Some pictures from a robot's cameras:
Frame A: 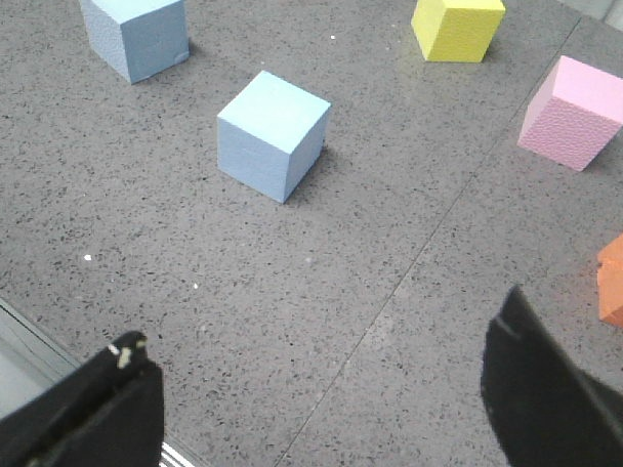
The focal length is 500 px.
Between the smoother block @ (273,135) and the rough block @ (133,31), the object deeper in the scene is the rough block.
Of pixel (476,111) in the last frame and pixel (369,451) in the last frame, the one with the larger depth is pixel (476,111) in the last frame.
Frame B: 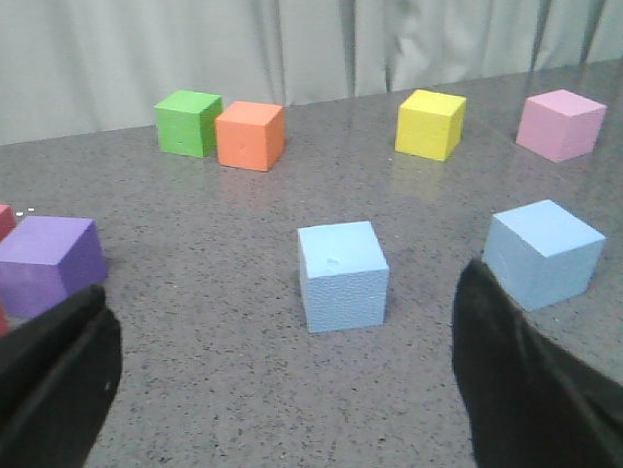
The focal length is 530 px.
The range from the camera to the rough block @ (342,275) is 39.0cm.
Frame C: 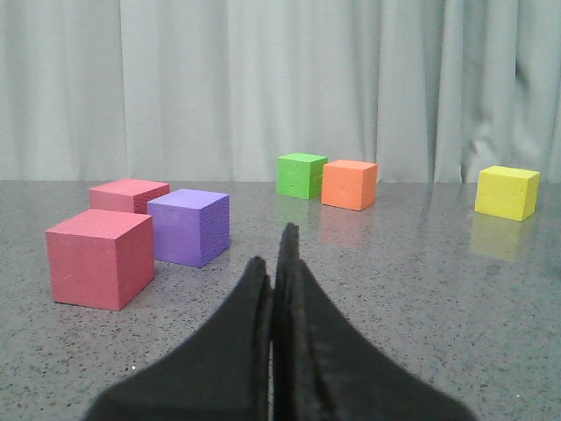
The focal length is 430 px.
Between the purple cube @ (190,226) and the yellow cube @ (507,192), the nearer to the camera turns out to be the purple cube.
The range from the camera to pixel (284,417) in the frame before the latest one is 36.3cm.
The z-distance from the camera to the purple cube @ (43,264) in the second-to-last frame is 39.8cm.
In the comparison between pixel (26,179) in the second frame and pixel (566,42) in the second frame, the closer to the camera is pixel (26,179) in the second frame.
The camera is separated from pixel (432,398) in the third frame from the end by 31.8cm.
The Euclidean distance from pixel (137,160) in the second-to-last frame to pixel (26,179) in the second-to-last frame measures 12.6cm.
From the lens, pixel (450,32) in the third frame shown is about 72.6cm away.
